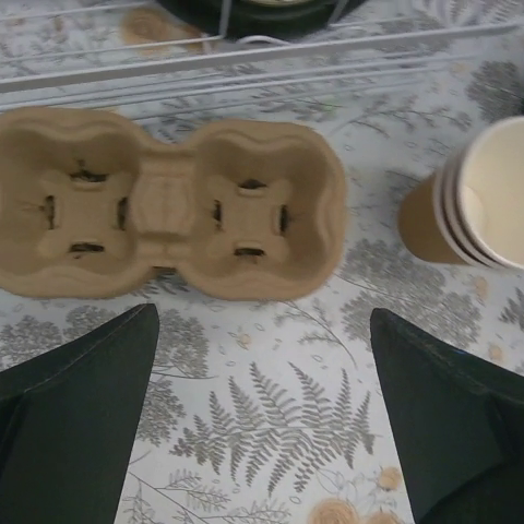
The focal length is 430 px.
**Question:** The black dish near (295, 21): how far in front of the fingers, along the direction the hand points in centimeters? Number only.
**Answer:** 24.7

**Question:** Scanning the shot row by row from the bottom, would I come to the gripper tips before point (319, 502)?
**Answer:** no

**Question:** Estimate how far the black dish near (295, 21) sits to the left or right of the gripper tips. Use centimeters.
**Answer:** right 2.0

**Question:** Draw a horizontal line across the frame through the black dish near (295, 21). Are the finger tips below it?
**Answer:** yes

